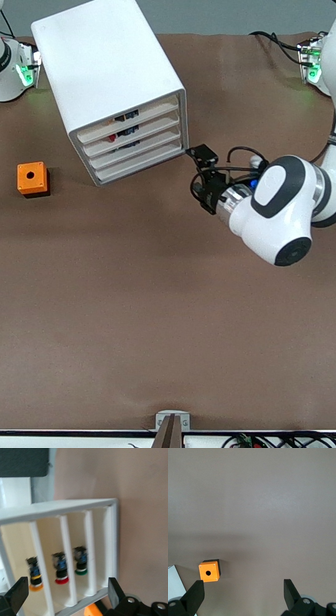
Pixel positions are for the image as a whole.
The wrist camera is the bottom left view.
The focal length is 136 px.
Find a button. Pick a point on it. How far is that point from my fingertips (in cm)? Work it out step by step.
Where the fingertips would meet: pixel (68, 584), depth ≈ 16.4 cm
Button: pixel (36, 582), depth ≈ 33.3 cm
Ahead = object depth - fingertip depth = 33.3 - 16.4 = 16.9 cm
Right of the fingertips ≈ -8.9 cm
Down from the fingertips ≈ 5.9 cm
Total distance = √(ahead² + right² + down²) = √(16.9² + (-8.9)² + 5.9²) = 20.0 cm
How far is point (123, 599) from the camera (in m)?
0.109
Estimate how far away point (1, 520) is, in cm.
22.9
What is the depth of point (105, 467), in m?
0.375
